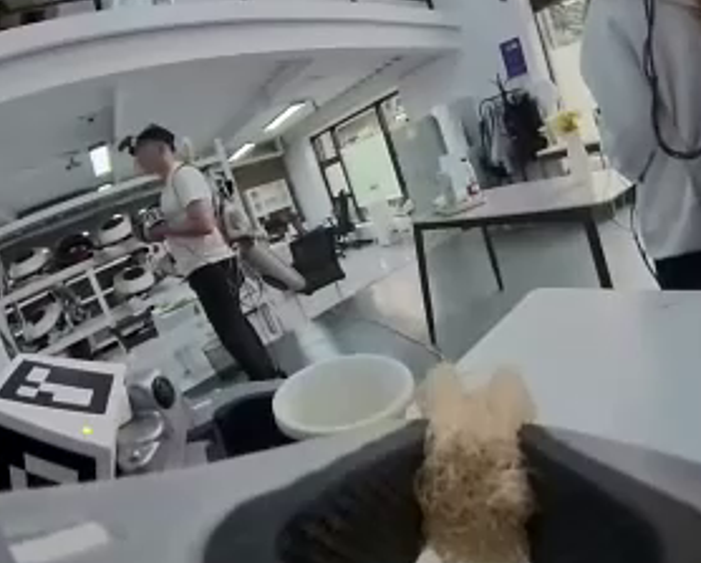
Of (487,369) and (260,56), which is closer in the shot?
(487,369)

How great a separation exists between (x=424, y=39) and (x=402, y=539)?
4887mm

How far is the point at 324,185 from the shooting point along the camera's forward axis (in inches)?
246.85

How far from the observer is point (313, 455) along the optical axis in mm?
92

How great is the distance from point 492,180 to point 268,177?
3.758 meters

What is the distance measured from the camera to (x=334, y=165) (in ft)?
19.924

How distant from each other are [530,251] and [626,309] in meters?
2.905

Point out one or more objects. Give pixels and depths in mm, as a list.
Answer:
- fibres [480, 488]: 95 mm

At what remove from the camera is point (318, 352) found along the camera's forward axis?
9.782 feet

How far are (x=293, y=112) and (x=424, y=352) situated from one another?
13.650ft

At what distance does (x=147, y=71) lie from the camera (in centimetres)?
281.1

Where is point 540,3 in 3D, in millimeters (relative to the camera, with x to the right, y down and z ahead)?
(2010, -3260, 3333)

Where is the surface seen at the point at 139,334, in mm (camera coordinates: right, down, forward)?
(-2512, 644, 4594)

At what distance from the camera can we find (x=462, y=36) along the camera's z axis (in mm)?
4062

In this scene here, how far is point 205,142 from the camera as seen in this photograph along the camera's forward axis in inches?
218.16

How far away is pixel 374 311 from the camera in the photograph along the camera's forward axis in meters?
3.313

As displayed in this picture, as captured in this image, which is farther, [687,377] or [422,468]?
[687,377]

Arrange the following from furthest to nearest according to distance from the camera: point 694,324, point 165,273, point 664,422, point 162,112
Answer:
point 162,112, point 165,273, point 694,324, point 664,422
